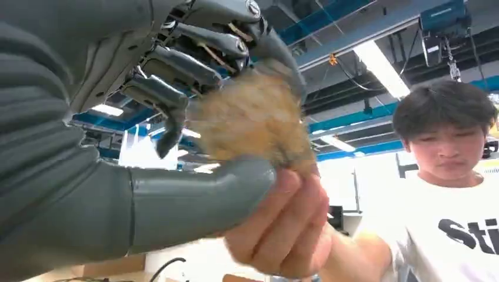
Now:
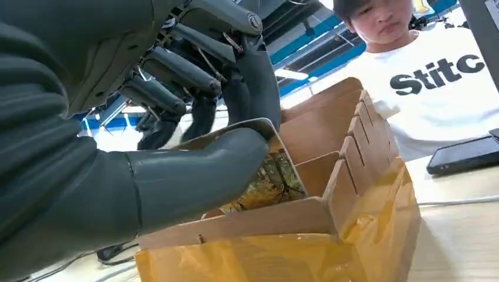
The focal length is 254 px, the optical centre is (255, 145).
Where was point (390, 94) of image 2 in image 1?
[434, 238]
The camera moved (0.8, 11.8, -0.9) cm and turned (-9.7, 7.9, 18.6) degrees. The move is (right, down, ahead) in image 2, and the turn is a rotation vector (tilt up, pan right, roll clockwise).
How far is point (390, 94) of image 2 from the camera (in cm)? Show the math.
In image 1: (434, 238)
Lens distortion: small
With the camera's turn undone = (434, 238) rotated by (9.7, -7.9, -18.6) degrees = (394, 138)
Parallax in y = 138 - 94 = 44 px
Pixels from centre = 138 - 145 = -7 px
Depth = (focal length · move down - pixels from centre · move ahead) / parallax = (254 · 11.8 - (-7) · (-0.9)) / 44 = (2997.2 - 6.3) / 44 = 2990.9 / 44 = 68.0 cm
